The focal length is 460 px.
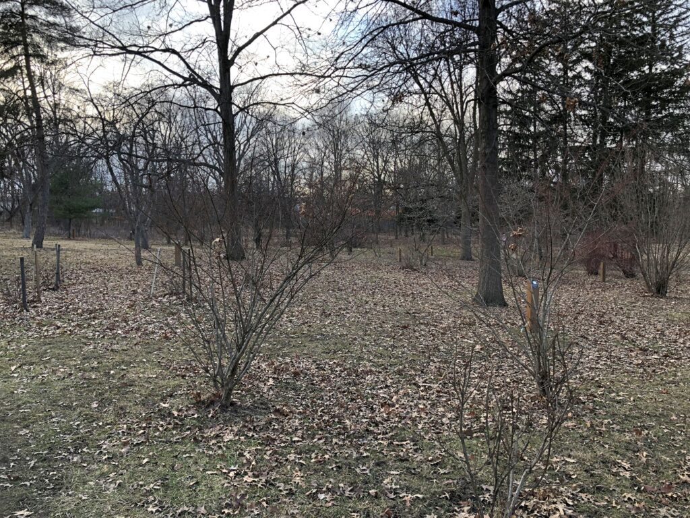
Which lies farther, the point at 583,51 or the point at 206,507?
the point at 583,51

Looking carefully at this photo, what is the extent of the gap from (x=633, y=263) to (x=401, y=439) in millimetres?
14993

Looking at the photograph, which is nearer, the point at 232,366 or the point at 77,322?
the point at 232,366

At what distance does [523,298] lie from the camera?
17.1 feet

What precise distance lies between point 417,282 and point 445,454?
10.5 meters

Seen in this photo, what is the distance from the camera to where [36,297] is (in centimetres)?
928

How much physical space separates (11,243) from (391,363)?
20.8m

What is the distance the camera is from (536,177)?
4484 mm

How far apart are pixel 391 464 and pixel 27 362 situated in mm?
4869

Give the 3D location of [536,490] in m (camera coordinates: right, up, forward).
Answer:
(1.32, -1.59, 3.17)

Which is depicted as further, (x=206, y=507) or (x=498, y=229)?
(x=498, y=229)

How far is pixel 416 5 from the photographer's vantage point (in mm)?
8109

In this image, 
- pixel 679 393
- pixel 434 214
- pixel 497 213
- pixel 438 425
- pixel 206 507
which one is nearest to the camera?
pixel 206 507

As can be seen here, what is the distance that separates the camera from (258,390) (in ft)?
16.4

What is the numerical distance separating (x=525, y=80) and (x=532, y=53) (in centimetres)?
57

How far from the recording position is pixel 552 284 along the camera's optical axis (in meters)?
14.1

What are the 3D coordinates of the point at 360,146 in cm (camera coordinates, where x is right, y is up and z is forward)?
(95, 707, 2884)

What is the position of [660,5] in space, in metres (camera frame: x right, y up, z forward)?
(3.84, 3.08, 5.59)

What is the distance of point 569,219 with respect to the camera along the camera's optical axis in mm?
6496

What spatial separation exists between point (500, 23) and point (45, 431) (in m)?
8.86

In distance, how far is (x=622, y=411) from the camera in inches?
178

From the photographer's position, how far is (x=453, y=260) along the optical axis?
21609 millimetres

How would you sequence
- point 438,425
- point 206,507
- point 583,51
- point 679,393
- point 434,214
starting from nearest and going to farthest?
point 206,507
point 438,425
point 679,393
point 583,51
point 434,214
